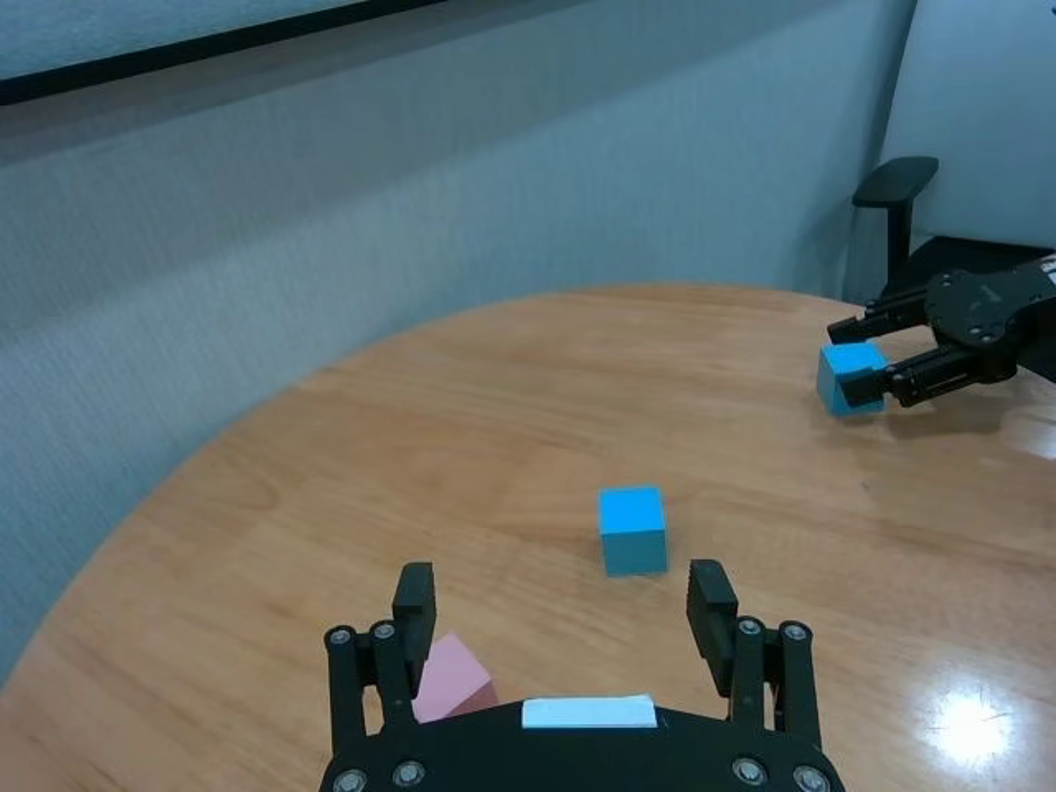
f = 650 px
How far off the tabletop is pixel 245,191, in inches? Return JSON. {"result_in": 6.0}
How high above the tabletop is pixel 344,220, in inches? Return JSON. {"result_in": 4.1}
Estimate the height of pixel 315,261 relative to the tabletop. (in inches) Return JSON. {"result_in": 3.3}
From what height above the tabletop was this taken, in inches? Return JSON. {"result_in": 10.0}
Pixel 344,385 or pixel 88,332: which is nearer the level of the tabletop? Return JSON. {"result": "pixel 344,385"}
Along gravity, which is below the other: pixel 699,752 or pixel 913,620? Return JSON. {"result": "pixel 913,620"}
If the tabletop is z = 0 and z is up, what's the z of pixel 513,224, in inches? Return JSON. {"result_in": 1.4}
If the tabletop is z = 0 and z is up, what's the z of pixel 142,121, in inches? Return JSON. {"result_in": 8.4}
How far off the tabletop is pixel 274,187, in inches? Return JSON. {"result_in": 5.8}
